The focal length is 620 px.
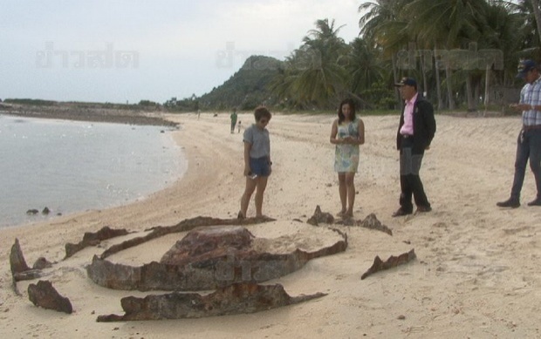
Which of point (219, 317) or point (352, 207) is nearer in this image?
point (219, 317)

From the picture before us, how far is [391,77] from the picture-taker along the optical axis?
4862 cm

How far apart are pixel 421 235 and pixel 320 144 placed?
14.2m

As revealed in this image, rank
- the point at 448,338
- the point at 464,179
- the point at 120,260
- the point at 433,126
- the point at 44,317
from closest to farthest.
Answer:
the point at 448,338 → the point at 44,317 → the point at 120,260 → the point at 433,126 → the point at 464,179

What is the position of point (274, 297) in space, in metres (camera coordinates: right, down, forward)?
(0.03, 0.83, 3.97)

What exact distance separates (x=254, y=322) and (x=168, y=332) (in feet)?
1.74

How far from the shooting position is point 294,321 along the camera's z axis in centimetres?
374

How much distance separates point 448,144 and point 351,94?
100 ft

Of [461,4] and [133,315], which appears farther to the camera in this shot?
[461,4]

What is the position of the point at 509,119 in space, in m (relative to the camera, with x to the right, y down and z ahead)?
(7.65, -1.60, 19.78)

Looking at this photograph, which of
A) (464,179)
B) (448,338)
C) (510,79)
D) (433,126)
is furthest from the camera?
(510,79)

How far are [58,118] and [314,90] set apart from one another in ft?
141

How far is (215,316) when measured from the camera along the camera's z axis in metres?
3.97

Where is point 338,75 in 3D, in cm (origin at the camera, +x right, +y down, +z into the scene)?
(489, -681, 4456)

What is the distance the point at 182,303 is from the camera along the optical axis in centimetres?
397

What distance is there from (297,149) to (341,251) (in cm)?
1454

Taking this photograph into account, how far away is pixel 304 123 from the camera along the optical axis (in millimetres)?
34625

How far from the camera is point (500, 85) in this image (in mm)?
38469

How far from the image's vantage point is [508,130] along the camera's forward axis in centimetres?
1700

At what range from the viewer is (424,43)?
31812 millimetres

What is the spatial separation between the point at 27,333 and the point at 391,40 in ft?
107

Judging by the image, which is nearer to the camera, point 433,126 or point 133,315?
point 133,315

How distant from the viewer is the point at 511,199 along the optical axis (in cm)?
675
